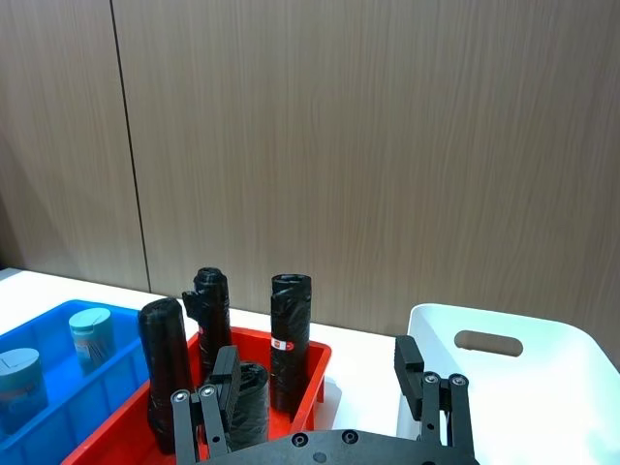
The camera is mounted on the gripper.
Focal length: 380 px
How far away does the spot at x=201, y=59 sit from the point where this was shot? 57.9 centimeters
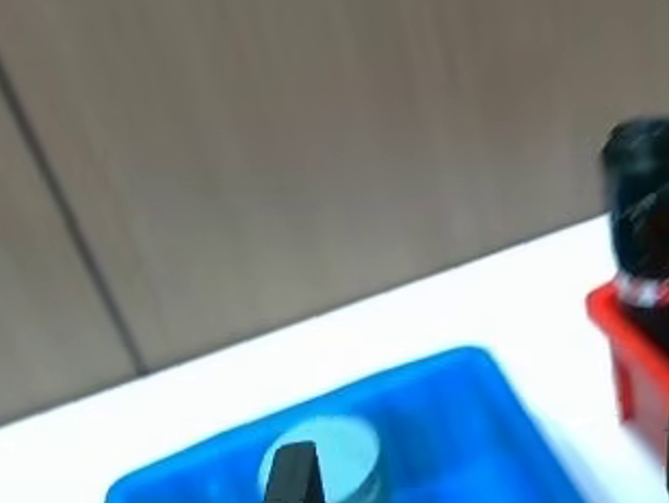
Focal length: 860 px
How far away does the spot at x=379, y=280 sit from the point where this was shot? 57.0 centimeters
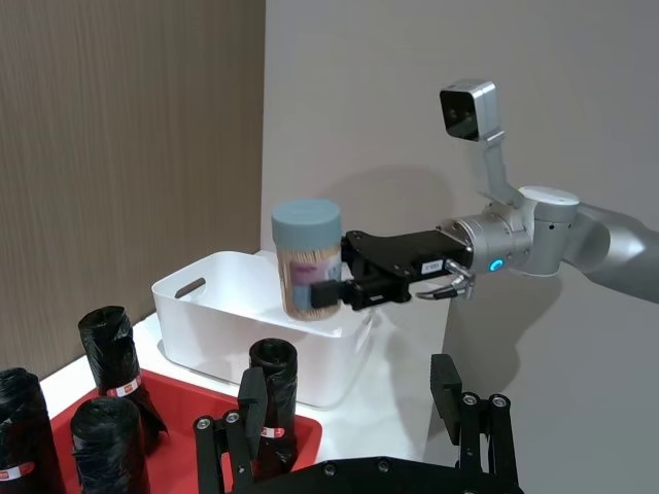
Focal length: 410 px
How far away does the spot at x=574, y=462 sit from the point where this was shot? 95.6 centimeters
